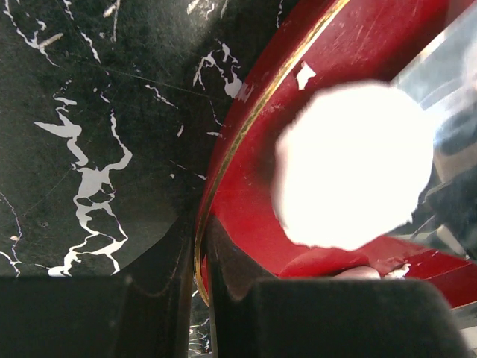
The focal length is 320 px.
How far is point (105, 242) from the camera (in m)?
0.152
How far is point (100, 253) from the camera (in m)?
0.158
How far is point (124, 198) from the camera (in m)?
0.133
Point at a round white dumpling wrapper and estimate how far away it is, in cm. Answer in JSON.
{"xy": [355, 145], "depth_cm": 10.5}
